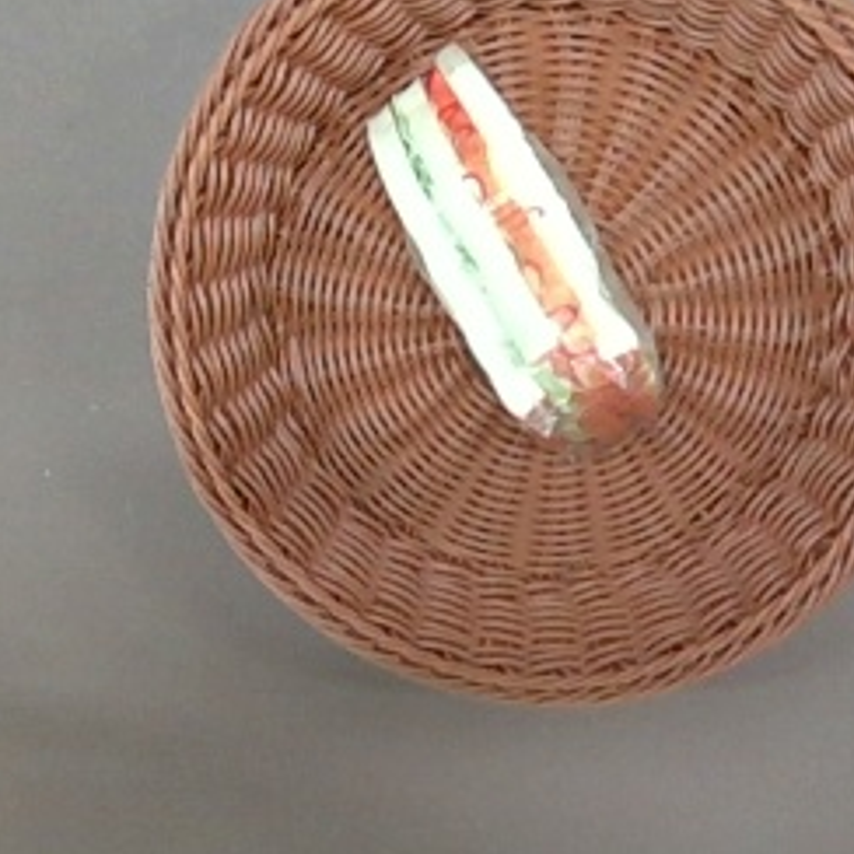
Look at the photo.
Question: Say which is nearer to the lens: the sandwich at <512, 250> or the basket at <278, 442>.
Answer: sandwich

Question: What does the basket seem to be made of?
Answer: Woven wicker or rattan

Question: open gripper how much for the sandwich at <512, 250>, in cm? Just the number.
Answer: 5.2

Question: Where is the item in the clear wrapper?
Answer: In the round basket

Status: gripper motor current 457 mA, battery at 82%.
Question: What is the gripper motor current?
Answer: The gripper motor current is 457 mA.

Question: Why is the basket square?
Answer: It isn't square; it's round.

